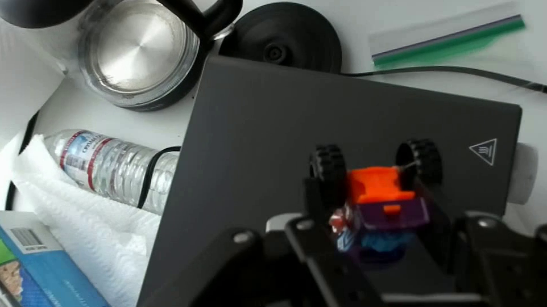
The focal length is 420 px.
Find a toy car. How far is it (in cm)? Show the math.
Location: (372, 200)
Edge pixels: (375, 166), (381, 266)
Size in pixels = √((381 - 375)² + (266 - 166)²) = 100 px
Actual size ≈ 4.0 cm
Distance = focal length · actual size / size in pixels = 420 · 4.0 / 100 = 16.8 cm
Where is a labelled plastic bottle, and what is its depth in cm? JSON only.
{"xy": [102, 160], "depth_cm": 45.4}
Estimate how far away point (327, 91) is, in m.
0.27
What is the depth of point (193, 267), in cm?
10.6
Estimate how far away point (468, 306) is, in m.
0.09
